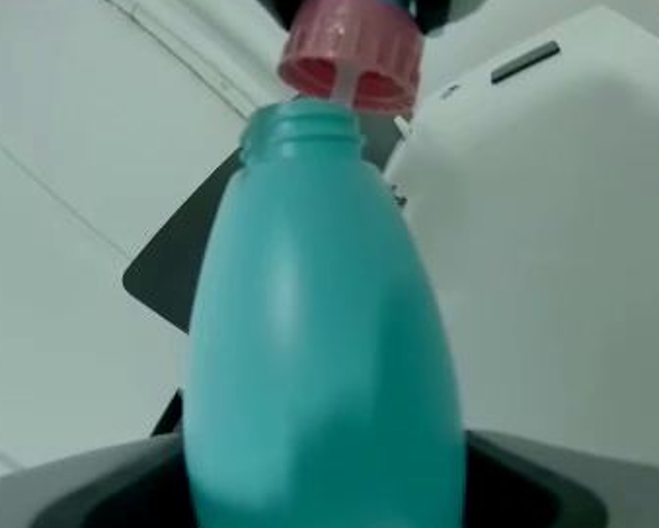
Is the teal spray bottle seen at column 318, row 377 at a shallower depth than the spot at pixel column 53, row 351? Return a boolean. True
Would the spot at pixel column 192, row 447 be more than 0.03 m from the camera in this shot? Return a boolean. True
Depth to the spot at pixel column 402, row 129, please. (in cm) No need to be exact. 70
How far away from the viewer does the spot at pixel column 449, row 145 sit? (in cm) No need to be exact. 51
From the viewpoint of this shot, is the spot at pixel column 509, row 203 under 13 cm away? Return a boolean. False
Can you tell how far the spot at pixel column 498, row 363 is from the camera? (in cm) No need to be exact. 20
